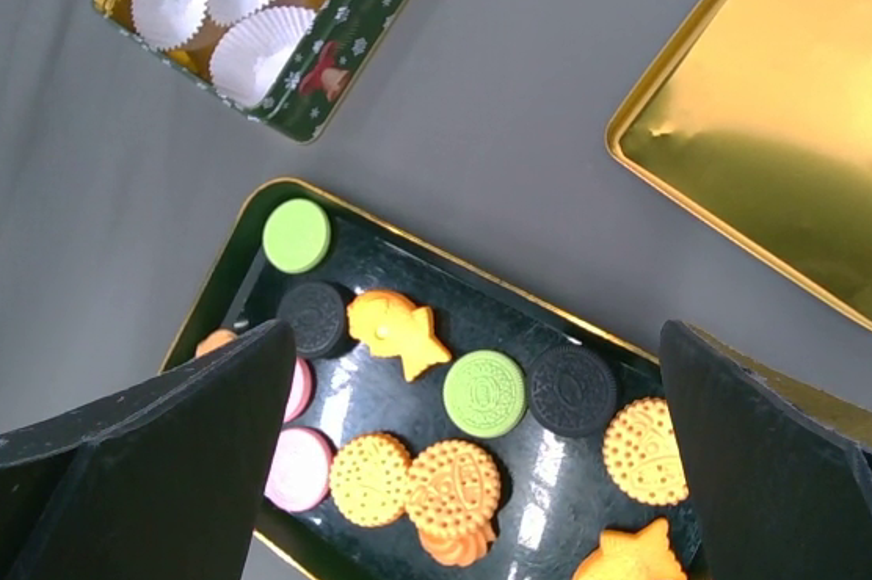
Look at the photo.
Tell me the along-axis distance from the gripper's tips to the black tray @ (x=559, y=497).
0.022 meters
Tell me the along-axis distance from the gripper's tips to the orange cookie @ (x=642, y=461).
0.029 meters
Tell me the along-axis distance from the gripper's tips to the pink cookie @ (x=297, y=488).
0.037 meters
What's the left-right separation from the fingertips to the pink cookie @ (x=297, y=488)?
0.103 meters to the left
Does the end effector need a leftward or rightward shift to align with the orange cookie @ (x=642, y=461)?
right
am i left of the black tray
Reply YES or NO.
YES
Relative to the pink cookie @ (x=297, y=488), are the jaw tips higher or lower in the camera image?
higher
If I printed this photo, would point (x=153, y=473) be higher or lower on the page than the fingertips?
lower
